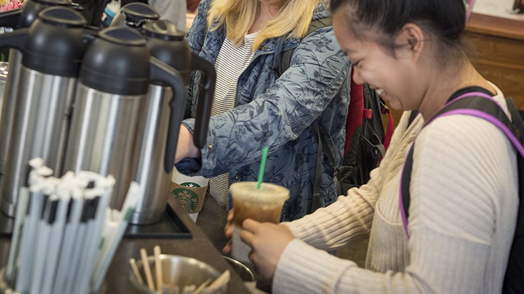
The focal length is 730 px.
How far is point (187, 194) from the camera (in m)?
1.820
